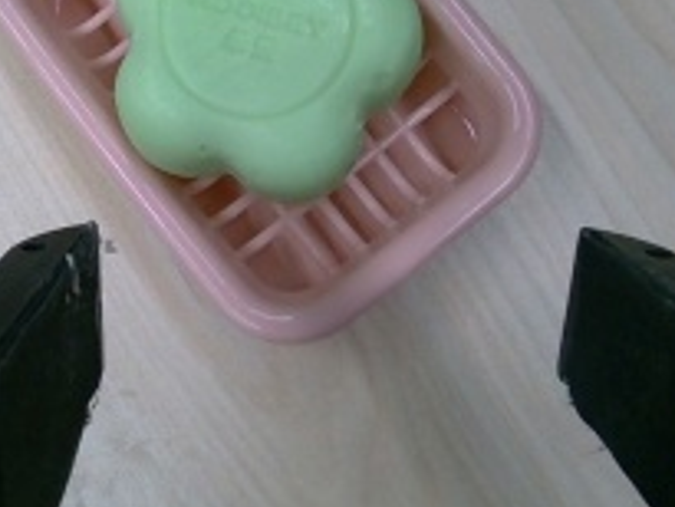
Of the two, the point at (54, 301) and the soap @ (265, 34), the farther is the soap @ (265, 34).
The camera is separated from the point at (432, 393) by 18.9 cm.
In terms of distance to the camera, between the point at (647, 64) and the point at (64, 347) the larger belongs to the point at (647, 64).
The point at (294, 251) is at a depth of 17.4 cm.
